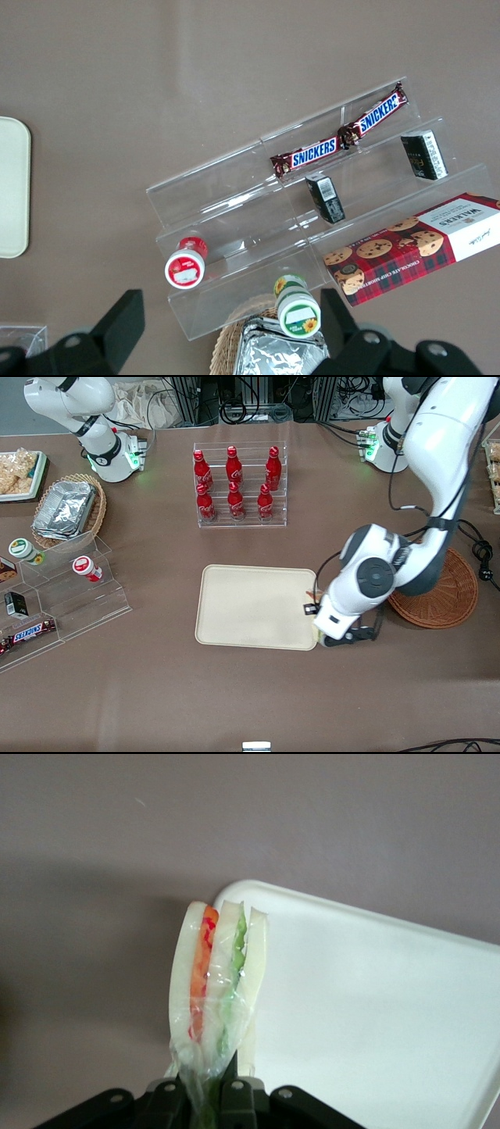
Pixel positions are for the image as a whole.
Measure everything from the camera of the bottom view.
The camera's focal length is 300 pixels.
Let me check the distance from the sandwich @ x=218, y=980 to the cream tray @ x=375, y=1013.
0.237 m
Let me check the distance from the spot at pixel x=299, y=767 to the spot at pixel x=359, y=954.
0.185 m
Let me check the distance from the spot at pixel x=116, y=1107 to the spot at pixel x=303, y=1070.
0.268 m
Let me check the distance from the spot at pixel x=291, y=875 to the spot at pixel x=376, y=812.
0.098 m
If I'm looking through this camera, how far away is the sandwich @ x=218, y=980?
0.152 m
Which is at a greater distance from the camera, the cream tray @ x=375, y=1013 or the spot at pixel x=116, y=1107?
the cream tray @ x=375, y=1013
